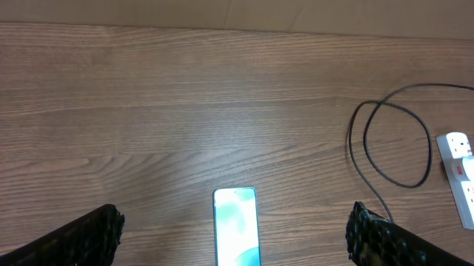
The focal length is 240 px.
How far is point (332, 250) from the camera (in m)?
0.451
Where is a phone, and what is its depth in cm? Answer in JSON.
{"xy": [235, 217], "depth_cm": 42.3}
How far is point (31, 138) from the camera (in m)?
0.394
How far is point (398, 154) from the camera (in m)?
0.527
